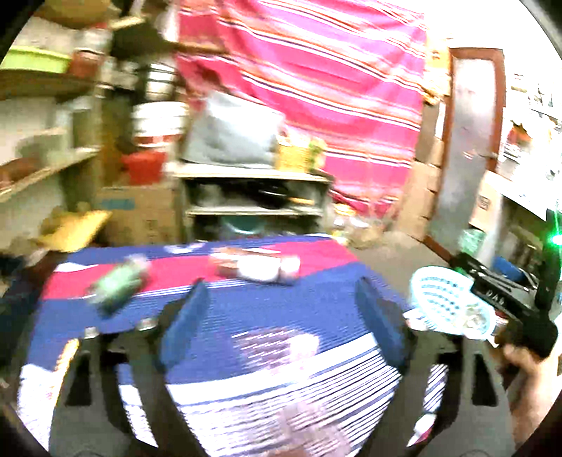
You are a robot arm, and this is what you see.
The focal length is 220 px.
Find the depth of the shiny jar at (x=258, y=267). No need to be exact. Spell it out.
Fifteen inches.

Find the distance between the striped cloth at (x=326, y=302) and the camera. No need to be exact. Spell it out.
Fourteen inches.

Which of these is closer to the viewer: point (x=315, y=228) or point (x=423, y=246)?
Point (x=315, y=228).

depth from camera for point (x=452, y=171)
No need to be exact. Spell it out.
Fifty-three inches.

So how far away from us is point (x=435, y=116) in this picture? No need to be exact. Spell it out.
Fifty-four inches.

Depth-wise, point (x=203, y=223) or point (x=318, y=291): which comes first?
Point (x=318, y=291).

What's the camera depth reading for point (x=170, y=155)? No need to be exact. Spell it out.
Thirty-nine inches.

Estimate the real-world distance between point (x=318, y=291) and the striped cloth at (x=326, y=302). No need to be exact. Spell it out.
One inch.

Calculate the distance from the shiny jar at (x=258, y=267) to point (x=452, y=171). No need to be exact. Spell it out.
Seventy-two inches.

